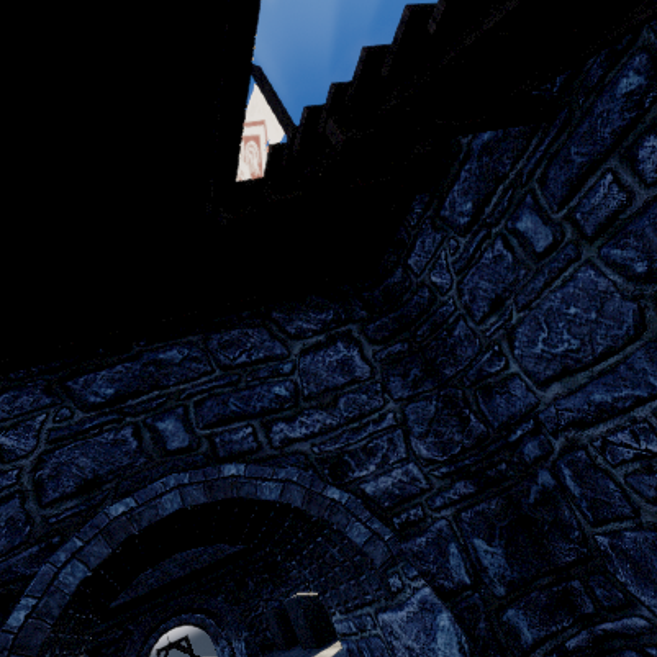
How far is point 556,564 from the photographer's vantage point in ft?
15.5

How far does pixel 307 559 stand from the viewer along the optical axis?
5.61m

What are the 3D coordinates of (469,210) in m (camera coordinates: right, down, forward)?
(1.24, -1.03, 4.70)

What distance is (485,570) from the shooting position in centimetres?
471

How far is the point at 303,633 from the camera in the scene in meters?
10.1

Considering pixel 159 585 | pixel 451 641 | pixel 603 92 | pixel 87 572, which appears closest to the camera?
pixel 603 92

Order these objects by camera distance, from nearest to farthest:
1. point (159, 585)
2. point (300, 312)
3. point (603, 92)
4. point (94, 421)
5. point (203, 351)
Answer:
point (603, 92), point (94, 421), point (203, 351), point (300, 312), point (159, 585)

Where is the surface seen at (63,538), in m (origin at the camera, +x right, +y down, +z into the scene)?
(-2.08, 1.64, 3.99)

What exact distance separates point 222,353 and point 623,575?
3.95 metres

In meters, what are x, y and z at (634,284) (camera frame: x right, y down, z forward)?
(2.02, -0.29, 3.55)

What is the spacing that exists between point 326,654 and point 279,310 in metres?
6.00

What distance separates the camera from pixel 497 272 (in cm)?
460

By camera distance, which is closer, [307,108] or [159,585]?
[307,108]

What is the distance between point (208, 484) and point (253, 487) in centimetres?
38

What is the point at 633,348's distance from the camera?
3.68 metres

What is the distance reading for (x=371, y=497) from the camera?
479cm

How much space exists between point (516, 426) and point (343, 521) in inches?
71.4

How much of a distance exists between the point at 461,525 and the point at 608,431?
162 centimetres

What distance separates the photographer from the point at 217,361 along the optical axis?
513 cm

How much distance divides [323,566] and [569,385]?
3.04m

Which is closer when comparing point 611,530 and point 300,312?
point 611,530

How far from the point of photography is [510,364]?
15.5ft

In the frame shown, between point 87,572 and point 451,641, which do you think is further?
point 451,641
